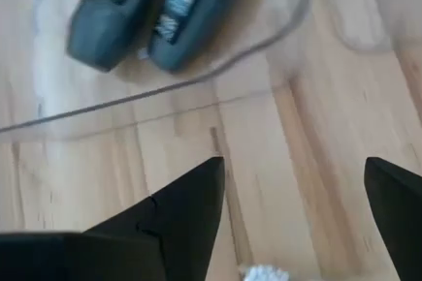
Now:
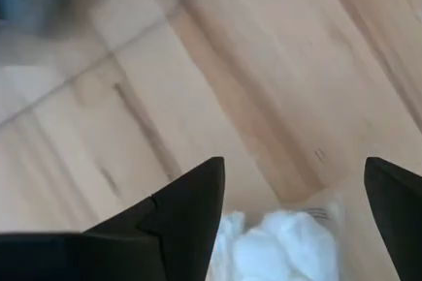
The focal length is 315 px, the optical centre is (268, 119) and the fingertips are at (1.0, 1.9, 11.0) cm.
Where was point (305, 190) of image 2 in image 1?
[346, 269]
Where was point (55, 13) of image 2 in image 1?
[188, 59]
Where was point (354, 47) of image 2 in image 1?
out of view
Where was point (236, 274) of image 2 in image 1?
out of view
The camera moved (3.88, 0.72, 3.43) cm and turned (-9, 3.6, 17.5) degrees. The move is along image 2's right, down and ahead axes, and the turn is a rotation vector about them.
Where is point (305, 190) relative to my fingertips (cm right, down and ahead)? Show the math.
In image 1: (346, 269)
Lens distortion: small
Without the rotation = (346, 269) rotated by (9, -3.6, -17.5) degrees = (353, 186)
Shift in x = 353 − 305 = 48 px
Pixels from centre = 353 − 268 = 85 px
Depth = (focal length × move right − pixels from centre × move ahead) / shift = (315 × 3.88 − 85 × 3.43) / 48 = (1222.2 − 291.55) / 48 = 930.65 / 48 = 19.4 cm
Right of the camera = (x − centre x) × depth / focal length = (305 − 268) × 19.4 / 315 = 2.3 cm
Down from the camera = (y − centre y) × depth / focal length = (190 − 119) × 19.4 / 315 = 4.4 cm
Offset = (right, down, depth) − fingertips = (2.3, 4.4, 19.4) − (1.0, 1.9, 11.0) = (1.3, 2.5, 8.4) cm
Would the fingertips close on that exact spot? no
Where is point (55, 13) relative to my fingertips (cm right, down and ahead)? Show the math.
In image 1: (188, 59)
Lens distortion: small
Without the rotation = (188, 59) rotated by (9, -3.6, -17.5) degrees = (140, 37)
Shift in x = 140 − 55 = 85 px
Pixels from centre = 140 − 268 = -128 px
Depth = (focal length × move right − pixels from centre × move ahead) / shift = (315 × 3.88 − (-128) × 3.43) / 85 = (1222.2 − (-439.04)) / 85 = 1661.24 / 85 = 19.5 cm
Right of the camera ≈ -13.3 cm
Down from the camera ≈ -6.7 cm
Offset = (right, down, depth) − fingertips = (-13.3, -6.7, 19.5) − (1.0, 1.9, 11.0) = (-14.3, -8.6, 8.5) cm
Would the fingertips close on that exact spot? no
